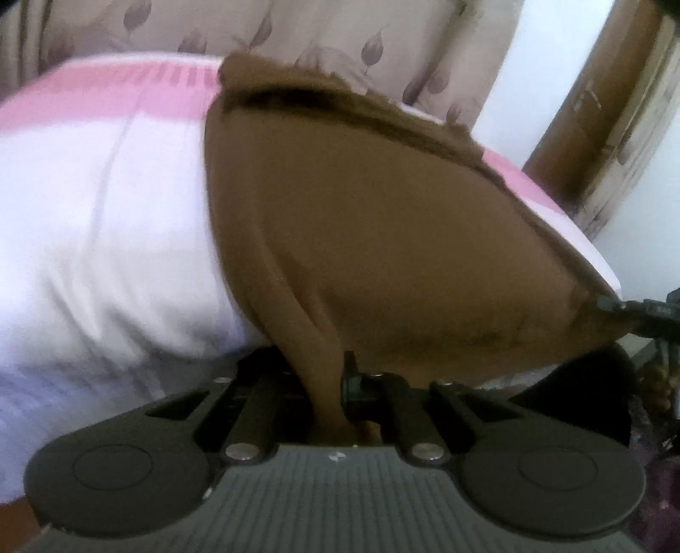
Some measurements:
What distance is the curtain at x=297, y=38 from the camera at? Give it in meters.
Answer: Roughly 0.487 meters
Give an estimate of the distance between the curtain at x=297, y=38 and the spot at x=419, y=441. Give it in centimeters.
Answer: Roughly 68.2 centimeters
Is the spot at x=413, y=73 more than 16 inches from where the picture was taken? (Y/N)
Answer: Y
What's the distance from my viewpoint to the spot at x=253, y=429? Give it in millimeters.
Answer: Roughly 68 millimeters
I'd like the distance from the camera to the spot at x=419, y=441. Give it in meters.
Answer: Roughly 0.064 meters
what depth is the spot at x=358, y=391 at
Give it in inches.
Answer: Roughly 3.7 inches
